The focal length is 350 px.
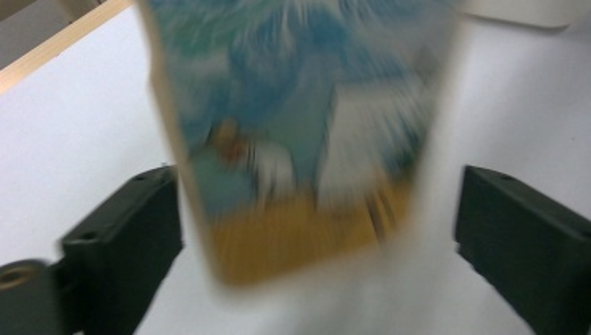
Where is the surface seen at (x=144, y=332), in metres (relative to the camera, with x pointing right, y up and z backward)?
(-0.072, -0.079, -0.165)

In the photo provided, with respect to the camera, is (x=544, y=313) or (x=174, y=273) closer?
(x=544, y=313)

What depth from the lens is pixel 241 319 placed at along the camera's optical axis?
0.161 metres

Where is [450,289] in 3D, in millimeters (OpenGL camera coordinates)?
(68, -53, -153)

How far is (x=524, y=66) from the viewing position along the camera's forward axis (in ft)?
0.710

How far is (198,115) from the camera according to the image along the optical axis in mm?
96

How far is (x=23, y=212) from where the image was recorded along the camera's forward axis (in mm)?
222

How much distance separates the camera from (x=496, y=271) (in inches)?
3.07

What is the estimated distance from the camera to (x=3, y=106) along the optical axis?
0.299 meters

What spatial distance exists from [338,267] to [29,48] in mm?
2218

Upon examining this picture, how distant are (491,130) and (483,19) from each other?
0.103 m

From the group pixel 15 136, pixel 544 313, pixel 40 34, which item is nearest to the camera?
pixel 544 313

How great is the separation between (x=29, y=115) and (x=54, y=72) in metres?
0.055

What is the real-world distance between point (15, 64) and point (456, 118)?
455 mm

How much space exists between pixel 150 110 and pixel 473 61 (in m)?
0.232

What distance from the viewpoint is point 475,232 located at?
8.3 centimetres

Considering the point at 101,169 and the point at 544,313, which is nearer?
the point at 544,313

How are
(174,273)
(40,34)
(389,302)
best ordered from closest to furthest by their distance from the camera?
(389,302)
(174,273)
(40,34)

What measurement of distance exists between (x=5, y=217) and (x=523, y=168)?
311 millimetres

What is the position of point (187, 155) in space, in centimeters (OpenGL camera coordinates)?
(-2.9, 0.3, -9.1)

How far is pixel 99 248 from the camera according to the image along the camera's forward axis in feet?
0.202

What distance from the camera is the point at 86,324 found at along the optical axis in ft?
0.216

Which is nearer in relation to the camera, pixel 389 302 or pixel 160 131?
pixel 389 302
